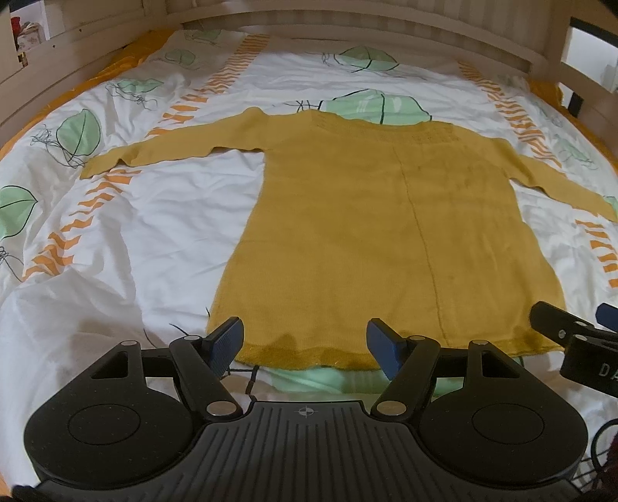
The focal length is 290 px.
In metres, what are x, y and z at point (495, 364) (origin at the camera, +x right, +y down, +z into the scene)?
(0.063, 0.035, 0.076)

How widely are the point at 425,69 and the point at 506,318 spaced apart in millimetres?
886

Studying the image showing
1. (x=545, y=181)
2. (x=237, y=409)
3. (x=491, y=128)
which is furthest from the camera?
(x=491, y=128)

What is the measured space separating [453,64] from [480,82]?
0.556 ft

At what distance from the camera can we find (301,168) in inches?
14.68

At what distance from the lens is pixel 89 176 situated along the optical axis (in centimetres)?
38.2

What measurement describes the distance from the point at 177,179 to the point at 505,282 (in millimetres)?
424

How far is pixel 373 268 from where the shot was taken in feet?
0.877

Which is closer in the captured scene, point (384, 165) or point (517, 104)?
point (384, 165)

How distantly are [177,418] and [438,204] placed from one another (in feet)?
1.155

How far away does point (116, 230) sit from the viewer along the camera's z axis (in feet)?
0.958

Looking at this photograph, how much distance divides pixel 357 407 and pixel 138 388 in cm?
5.8

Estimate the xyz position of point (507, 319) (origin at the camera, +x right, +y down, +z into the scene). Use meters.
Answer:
(0.189, 0.056, 0.217)

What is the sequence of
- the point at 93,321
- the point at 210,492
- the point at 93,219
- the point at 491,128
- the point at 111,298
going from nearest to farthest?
1. the point at 210,492
2. the point at 93,321
3. the point at 111,298
4. the point at 93,219
5. the point at 491,128

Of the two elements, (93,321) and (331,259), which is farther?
(331,259)

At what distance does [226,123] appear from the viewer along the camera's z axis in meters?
0.446

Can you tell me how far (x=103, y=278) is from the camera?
241 mm

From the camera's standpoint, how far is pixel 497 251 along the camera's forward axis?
0.895 ft

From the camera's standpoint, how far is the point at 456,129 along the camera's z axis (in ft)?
1.499

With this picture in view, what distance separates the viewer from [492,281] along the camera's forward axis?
9.78 inches

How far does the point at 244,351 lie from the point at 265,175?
235 millimetres

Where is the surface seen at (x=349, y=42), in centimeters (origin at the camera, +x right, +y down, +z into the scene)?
(16.8, -82.1, 85.8)

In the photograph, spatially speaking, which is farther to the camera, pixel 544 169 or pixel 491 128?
pixel 491 128
